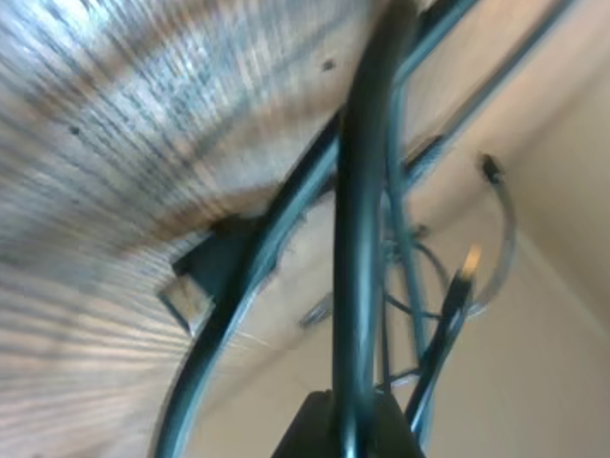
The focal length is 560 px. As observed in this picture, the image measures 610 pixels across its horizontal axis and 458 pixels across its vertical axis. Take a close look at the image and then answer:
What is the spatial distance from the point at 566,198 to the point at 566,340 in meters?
0.289

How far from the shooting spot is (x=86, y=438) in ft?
1.004

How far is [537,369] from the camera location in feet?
3.260

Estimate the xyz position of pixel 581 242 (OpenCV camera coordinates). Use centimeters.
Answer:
(48.5, 2.4, 93.4)

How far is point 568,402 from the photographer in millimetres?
981

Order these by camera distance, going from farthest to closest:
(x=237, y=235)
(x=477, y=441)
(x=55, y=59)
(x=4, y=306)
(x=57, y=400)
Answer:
(x=477, y=441), (x=57, y=400), (x=237, y=235), (x=4, y=306), (x=55, y=59)

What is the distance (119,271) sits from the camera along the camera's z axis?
0.139 metres

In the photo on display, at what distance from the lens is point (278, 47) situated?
0.326 ft

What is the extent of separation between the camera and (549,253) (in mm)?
1036

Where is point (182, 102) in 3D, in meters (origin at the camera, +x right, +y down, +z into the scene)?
(-0.020, -0.021, 0.094)

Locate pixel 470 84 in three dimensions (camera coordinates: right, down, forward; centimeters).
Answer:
(6.7, -5.8, 21.9)

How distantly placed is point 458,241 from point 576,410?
37.7cm

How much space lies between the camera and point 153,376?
11.21 inches

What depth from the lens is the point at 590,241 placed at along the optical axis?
0.908 m

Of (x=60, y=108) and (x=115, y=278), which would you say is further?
(x=115, y=278)

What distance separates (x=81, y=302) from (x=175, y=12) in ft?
0.286

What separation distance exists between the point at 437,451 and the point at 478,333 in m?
0.222

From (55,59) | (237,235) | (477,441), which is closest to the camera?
(55,59)

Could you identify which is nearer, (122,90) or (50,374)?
(122,90)

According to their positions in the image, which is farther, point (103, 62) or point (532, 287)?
point (532, 287)

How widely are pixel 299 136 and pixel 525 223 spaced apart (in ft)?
3.282

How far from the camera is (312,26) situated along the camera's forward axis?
10.1cm

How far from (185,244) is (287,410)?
35.49 inches
